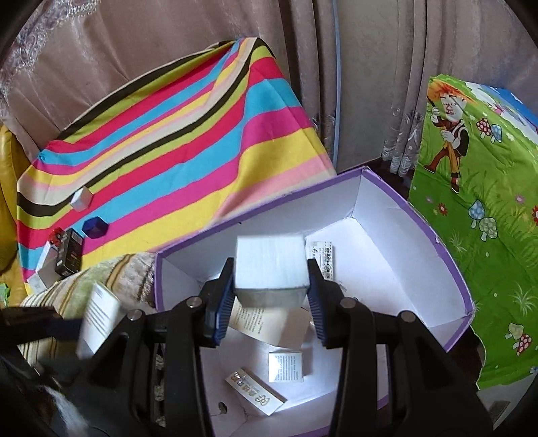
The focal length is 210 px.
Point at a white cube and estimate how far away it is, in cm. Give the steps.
Pixel: (271, 269)
Edge pixels: (235, 271), (307, 270)
Size in the image = sqrt((307 - 235)^2 + (271 - 270)^2) = 72 px
Physical size: about 3.5 cm
Depth = focal length * physical size / size in the image = 210 * 3.5 / 72 = 10.2 cm
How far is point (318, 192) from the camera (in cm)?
25.8
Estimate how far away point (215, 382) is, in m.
0.186
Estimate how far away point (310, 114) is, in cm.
63.7
